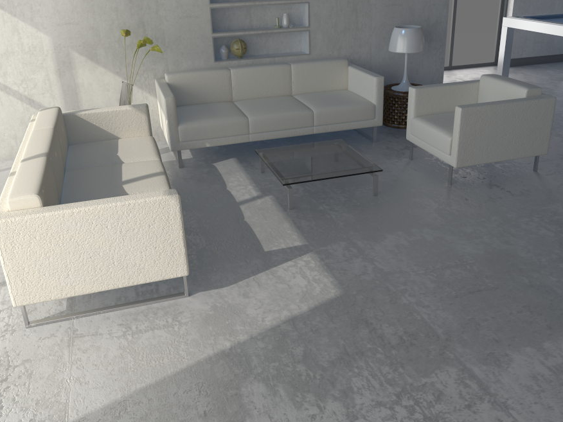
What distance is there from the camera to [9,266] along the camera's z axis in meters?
2.56

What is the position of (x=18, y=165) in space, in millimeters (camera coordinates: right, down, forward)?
(-1412, -246, 3105)

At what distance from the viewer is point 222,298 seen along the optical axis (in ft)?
9.55

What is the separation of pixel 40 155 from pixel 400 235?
2093 millimetres

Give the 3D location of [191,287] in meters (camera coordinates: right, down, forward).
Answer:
(-0.47, 0.40, 3.02)

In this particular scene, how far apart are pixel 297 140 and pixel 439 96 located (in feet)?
4.49

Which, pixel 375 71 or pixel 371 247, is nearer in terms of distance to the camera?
pixel 371 247

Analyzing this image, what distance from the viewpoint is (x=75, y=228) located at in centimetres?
258

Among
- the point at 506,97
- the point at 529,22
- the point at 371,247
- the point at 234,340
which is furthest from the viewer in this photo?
the point at 529,22

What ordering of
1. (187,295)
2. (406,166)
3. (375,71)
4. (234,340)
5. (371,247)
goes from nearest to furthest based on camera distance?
(234,340) < (187,295) < (371,247) < (406,166) < (375,71)

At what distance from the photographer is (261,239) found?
3.49m

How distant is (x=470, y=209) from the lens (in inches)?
148

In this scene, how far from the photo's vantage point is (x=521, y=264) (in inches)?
122

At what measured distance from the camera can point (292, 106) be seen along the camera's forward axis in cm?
491

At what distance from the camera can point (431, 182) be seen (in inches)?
166

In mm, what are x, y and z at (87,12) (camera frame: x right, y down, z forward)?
(-1619, -1661, 4797)

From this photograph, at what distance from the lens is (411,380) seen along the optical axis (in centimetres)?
231

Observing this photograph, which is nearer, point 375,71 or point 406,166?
point 406,166

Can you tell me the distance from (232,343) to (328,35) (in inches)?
147

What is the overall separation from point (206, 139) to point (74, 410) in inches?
109

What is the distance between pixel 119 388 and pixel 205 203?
1841mm

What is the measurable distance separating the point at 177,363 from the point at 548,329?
167cm

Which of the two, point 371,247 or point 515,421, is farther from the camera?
point 371,247
